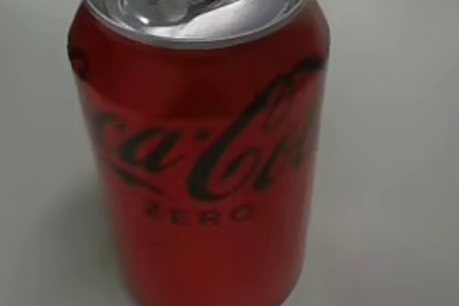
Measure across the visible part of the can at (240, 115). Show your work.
Physical span ≈ 6.1 cm
Edge pixels: (95, 152), (321, 95)
Apparent span = √((321 - 95)² + (152 - 95)²) = 233 px
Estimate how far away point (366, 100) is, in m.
0.316
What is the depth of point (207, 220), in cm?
17.4
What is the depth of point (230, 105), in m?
0.147
